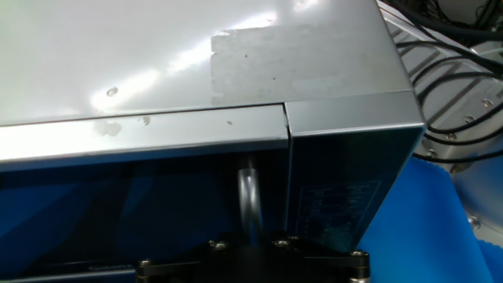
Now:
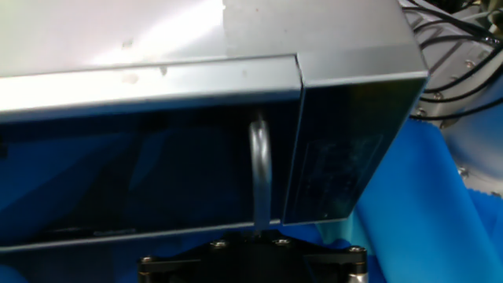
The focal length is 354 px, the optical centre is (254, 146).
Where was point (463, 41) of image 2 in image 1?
[482, 78]
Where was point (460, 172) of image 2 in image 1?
[471, 221]
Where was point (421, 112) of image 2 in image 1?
[432, 154]
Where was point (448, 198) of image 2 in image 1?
[456, 249]
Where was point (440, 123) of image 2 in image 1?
[451, 166]
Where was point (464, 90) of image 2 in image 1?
[478, 133]
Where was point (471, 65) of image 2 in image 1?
[490, 104]
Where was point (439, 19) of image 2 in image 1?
[458, 54]
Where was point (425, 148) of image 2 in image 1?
[435, 192]
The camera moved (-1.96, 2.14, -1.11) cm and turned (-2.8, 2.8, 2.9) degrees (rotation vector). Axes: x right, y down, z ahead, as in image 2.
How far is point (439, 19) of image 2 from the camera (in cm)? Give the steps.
Same point in image 1: (458, 54)
Lens distortion: small
Without the rotation = (458, 54) rotated by (2.8, -2.8, -2.9) degrees = (433, 28)
Shift in y = 28 - 19 = 9 px, too small to triangulate
Estimated depth ≈ 61.7 cm
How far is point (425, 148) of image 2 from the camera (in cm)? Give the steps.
Same point in image 1: (435, 192)
Lens distortion: small
Without the rotation = (435, 192) rotated by (2.8, -2.8, -2.9) degrees = (415, 165)
Shift in y = 165 - 148 = 17 px
Pixels from centre = 165 - 146 = 19 px
Depth = (focal length × move down - pixels from centre × move ahead) / shift = (354 × 2.14 - 19 × (-1.11)) / 17 = (757.56 - (-21.09)) / 17 = 778.65 / 17 = 45.8 cm
